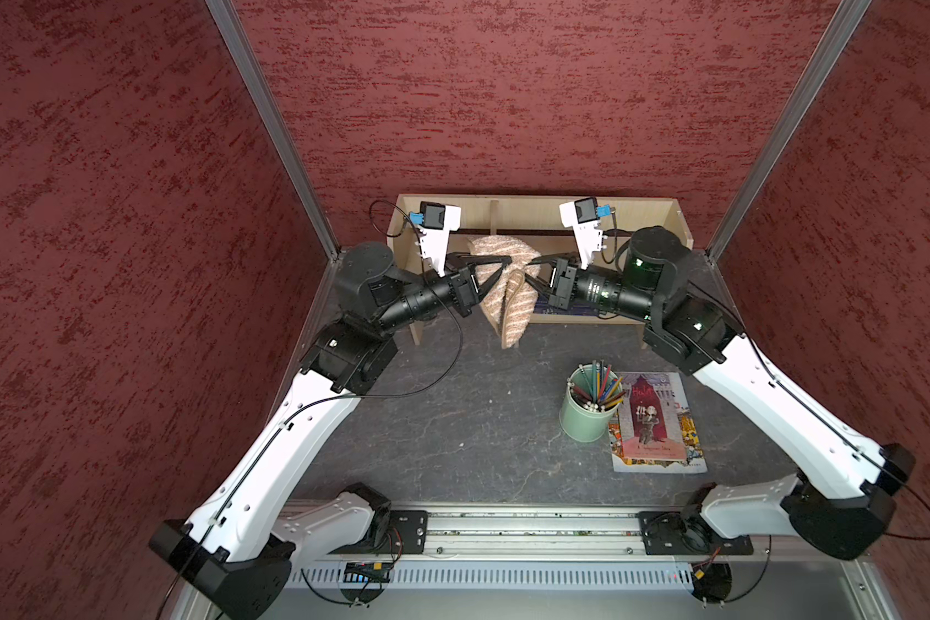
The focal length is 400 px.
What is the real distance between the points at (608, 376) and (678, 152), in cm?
60.5
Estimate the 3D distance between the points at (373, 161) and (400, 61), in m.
0.27
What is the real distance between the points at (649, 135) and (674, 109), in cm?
7.6
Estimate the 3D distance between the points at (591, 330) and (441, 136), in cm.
62.1
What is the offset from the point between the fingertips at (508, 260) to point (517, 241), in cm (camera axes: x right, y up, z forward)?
1.3, 2.6, -0.7
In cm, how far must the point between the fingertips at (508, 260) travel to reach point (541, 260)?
5.0
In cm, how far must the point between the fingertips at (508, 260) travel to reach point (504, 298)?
5.6
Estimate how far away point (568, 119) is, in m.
0.94
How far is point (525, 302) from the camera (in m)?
0.57
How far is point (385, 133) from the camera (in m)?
0.97
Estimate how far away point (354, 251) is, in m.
0.45
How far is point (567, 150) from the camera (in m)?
1.01
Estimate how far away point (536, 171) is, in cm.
105.5
